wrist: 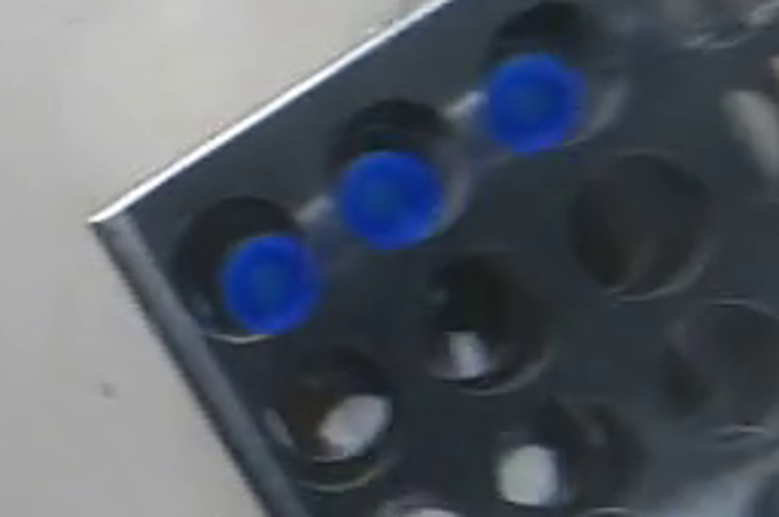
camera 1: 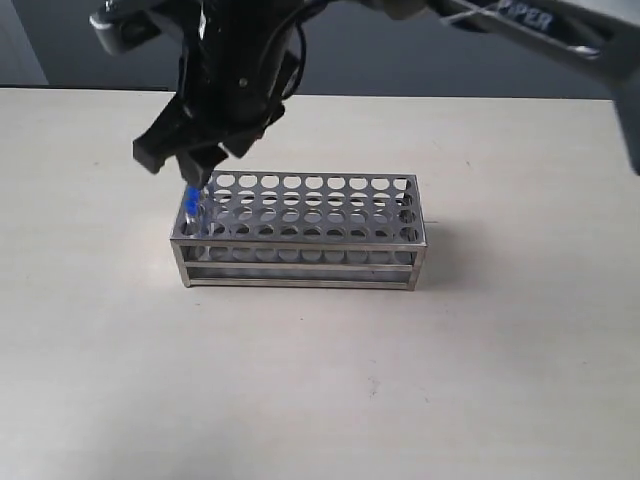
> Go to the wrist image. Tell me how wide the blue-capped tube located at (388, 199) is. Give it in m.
0.014
